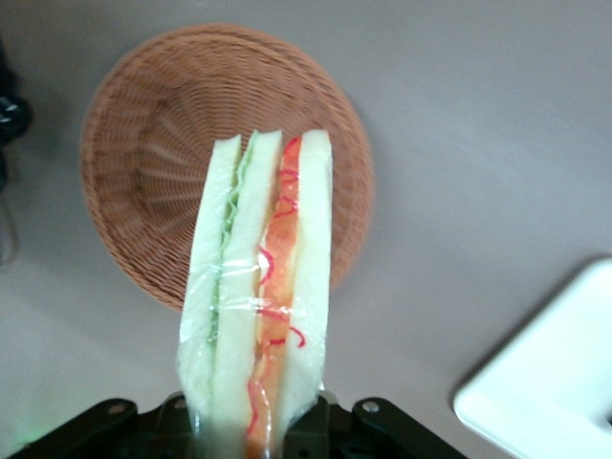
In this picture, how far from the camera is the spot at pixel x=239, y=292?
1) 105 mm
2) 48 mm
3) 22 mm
1)

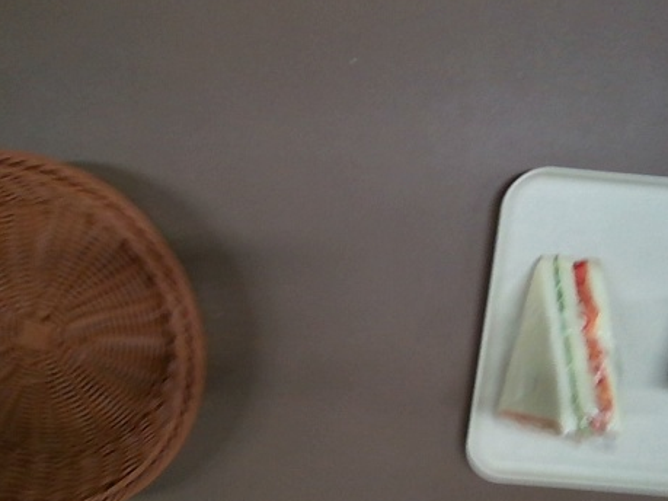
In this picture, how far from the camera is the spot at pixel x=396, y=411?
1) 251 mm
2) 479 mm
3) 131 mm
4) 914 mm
2)

